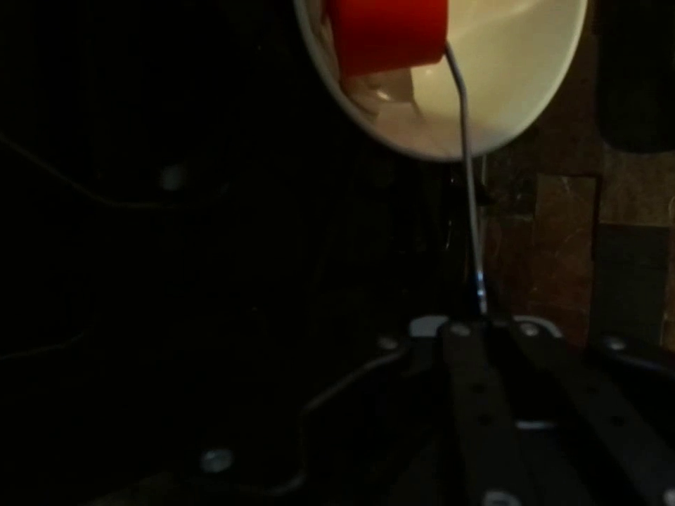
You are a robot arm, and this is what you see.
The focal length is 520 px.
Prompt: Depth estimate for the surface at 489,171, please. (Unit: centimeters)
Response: 41.7

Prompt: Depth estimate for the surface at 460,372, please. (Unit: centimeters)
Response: 10.2

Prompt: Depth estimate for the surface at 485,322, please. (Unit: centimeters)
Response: 13.7

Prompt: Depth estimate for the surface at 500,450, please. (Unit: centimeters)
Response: 7.8

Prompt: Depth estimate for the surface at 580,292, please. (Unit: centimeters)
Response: 37.3

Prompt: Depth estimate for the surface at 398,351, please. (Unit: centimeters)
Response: 11.7

